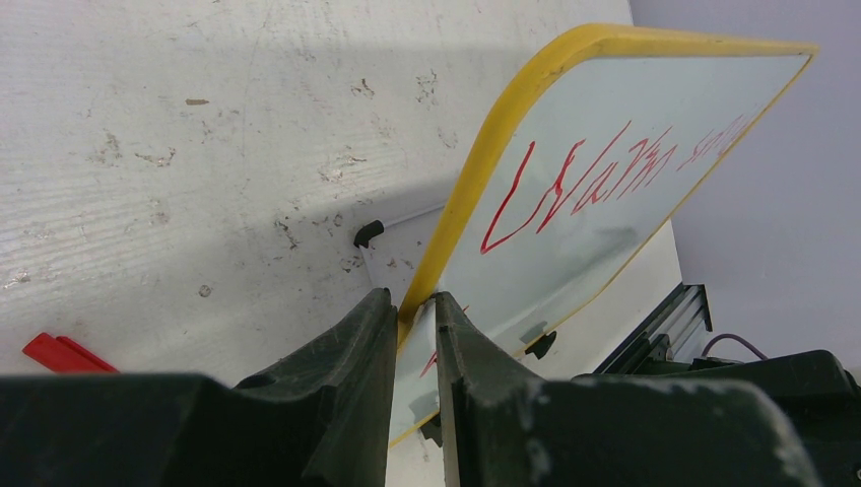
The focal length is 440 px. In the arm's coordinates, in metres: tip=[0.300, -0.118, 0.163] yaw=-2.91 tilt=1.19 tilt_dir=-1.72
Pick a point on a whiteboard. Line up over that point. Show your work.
Whiteboard: pixel (611, 129)
Where the gripper would land: (413, 299)
Error right in the image ≈ 0.043 m
Error up in the image ≈ 0.057 m
Image right, in the arm's axes = (cos(yaw), sin(yaw)) = (cos(-2.91), sin(-2.91)) = (-0.973, -0.230)
Image up, in the arm's axes = (-sin(yaw), cos(yaw)) = (0.230, -0.973)
Move = error right × image right + error up × image up = 0.043 × (-0.973, -0.230) + 0.057 × (0.230, -0.973) = (-0.029, -0.065) m
Goal = tip + move = (0.300, -0.118) + (-0.029, -0.065) = (0.271, -0.183) m
Distance to move = √((-0.029)² + (-0.065)²) = 0.071 m
Lined up already (within 0.02 m)? 0.071 ≥ 0.02, so no
